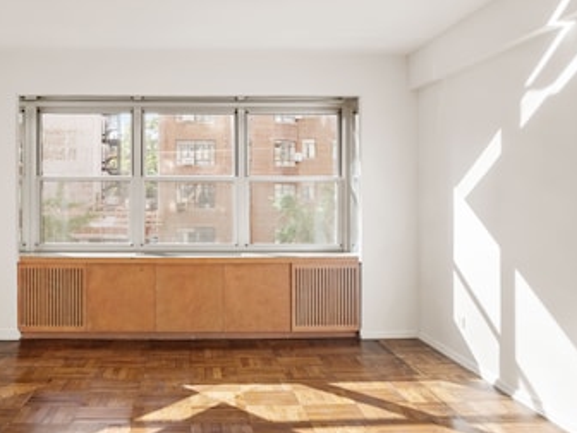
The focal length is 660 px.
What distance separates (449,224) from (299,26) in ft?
6.81

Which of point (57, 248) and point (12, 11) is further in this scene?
point (57, 248)

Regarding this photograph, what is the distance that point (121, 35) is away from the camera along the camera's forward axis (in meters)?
5.32

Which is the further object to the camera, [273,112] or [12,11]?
[273,112]

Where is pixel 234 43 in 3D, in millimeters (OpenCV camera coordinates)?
(-487, -1536, 5799)

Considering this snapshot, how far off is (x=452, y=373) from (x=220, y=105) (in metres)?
3.23

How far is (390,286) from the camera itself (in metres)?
6.48

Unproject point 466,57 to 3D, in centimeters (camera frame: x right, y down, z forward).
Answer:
(133, -121, 518)

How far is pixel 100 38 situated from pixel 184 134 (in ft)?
4.65

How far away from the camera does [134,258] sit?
6.08 metres

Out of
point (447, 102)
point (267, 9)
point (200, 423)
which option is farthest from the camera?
point (447, 102)

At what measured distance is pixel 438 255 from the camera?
237 inches

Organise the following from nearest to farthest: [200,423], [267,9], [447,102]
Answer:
[200,423] → [267,9] → [447,102]

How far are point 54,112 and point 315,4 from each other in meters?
3.04

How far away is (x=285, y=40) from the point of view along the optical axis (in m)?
5.69

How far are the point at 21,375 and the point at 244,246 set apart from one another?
2562mm

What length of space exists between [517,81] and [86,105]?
153 inches

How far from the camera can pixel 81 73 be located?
597 centimetres

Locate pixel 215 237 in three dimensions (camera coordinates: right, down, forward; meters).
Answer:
(-0.74, 0.21, 6.59)

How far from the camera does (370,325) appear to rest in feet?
21.2

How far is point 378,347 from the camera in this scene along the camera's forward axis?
6.08 metres

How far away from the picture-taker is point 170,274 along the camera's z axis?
6.14 meters

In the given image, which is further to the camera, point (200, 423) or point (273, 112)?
point (273, 112)
